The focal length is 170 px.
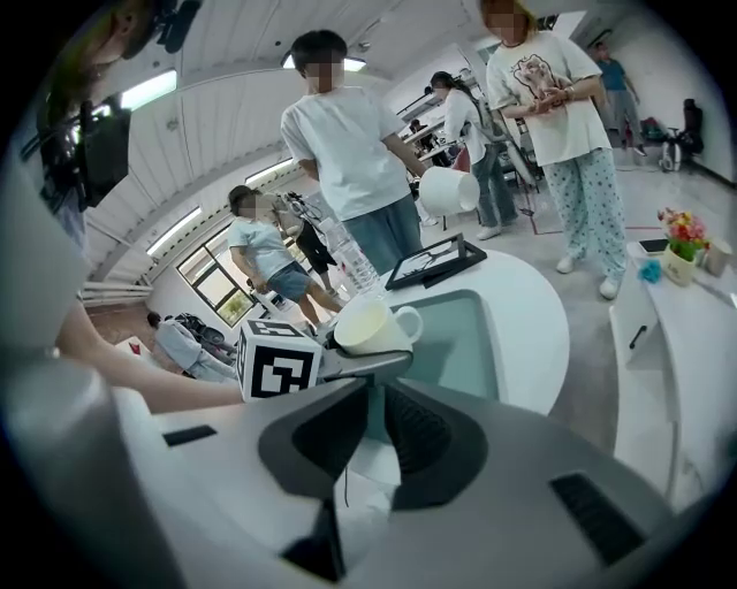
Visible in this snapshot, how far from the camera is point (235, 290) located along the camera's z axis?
3734mm

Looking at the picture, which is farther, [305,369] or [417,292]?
[417,292]

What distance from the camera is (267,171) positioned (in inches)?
104.64

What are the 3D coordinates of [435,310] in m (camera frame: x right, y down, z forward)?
(0.113, 0.029, 0.302)

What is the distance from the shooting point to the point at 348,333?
0.762ft

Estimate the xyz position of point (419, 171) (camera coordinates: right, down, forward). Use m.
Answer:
(0.213, -0.556, 0.684)

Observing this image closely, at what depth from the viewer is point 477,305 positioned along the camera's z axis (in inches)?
10.01

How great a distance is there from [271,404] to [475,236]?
2.10 meters

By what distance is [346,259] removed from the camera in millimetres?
371

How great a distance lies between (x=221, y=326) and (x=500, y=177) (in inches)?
225.88

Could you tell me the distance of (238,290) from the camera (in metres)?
3.77

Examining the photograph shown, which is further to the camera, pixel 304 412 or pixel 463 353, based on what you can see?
pixel 463 353

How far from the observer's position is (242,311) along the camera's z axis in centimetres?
382.9

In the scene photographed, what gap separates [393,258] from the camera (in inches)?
31.35

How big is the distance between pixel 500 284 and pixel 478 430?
0.956ft

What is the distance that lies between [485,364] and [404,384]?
155 millimetres

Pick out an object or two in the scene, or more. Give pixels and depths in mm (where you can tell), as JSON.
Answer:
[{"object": "cup", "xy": [370, 326]}, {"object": "tray", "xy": [462, 333], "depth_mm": 237}]

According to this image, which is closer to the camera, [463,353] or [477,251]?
[463,353]
